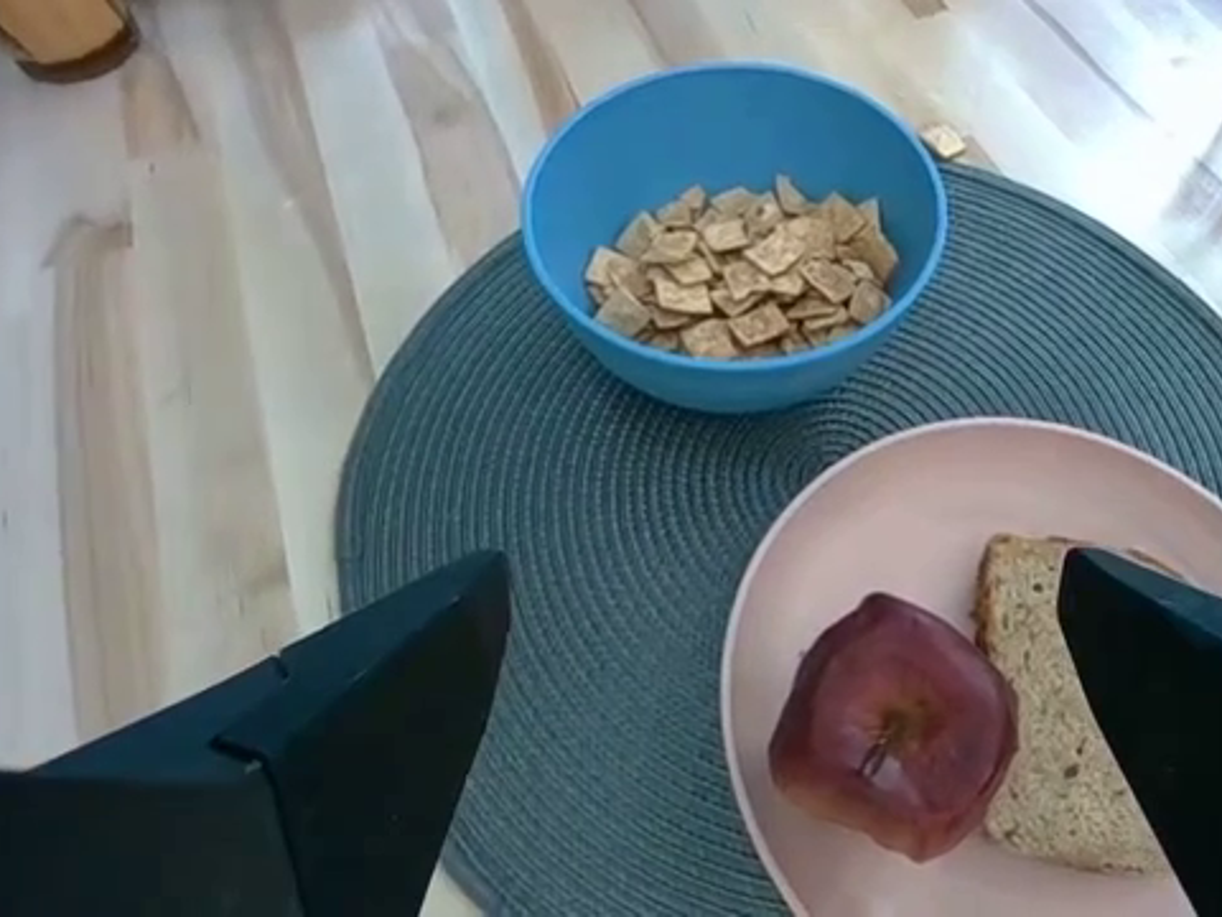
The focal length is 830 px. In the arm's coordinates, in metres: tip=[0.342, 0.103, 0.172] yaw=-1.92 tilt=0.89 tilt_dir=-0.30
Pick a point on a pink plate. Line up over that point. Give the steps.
Pink plate: pixel (887, 526)
Going straight down, the gripper lands at: (802, 752)
Error right in the picture ≈ 0.036 m
Error up in the picture ≈ 0.090 m
Picture right, in the arm's axes = (cos(yaw), sin(yaw)) = (cos(-1.92), sin(-1.92)) = (-0.342, -0.940)
Picture up, in the arm's axes = (-sin(yaw), cos(yaw)) = (0.940, -0.342)
Move = error right · picture right + error up · picture up = 0.036 · (-0.342, -0.940) + 0.090 · (0.940, -0.342) = (0.072, -0.065) m
New position = tip + move = (0.342, 0.103) + (0.072, -0.065) = (0.414, 0.038) m
Distance to move = √(0.072² + (-0.065)²) = 0.097 m
Already lined up (within 0.02 m)? 0.097 ≥ 0.02, so no
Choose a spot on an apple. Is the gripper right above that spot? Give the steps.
Apple: pixel (897, 727)
Going straight down, the gripper lands at: (802, 752)
Error right in the picture ≈ 0.024 m
Error up in the picture ≈ 0.005 m
Picture right, in the arm's axes = (cos(yaw), sin(yaw)) = (cos(-1.92), sin(-1.92)) = (-0.342, -0.940)
Picture up, in the arm's axes = (-sin(yaw), cos(yaw)) = (0.940, -0.342)
Move = error right · picture right + error up · picture up = 0.024 · (-0.342, -0.940) + 0.005 · (0.940, -0.342) = (-0.004, -0.024) m
New position = tip + move = (0.342, 0.103) + (-0.004, -0.024) = (0.338, 0.079) m
Distance to move = √((-0.004)² + (-0.024)²) = 0.024 m
Lined up (within 0.02 m)? 0.024 ≥ 0.02, so no
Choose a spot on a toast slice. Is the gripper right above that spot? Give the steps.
Toast slice: pixel (1067, 816)
Going straight down, the gripper lands at: (802, 752)
Error right in the picture ≈ 0.079 m
Error up in the picture ≈ -0.009 m
Picture right, in the arm's axes = (cos(yaw), sin(yaw)) = (cos(-1.92), sin(-1.92)) = (-0.342, -0.940)
Picture up, in the arm's axes = (-sin(yaw), cos(yaw)) = (0.940, -0.342)
Move = error right · picture right + error up · picture up = 0.079 · (-0.342, -0.940) + (-0.009) · (0.940, -0.342) = (-0.035, -0.071) m
New position = tip + move = (0.342, 0.103) + (-0.035, -0.071) = (0.307, 0.032) m
Distance to move = √((-0.035)² + (-0.071)²) = 0.079 m
Lined up (within 0.02 m)? 0.079 ≥ 0.02, so no
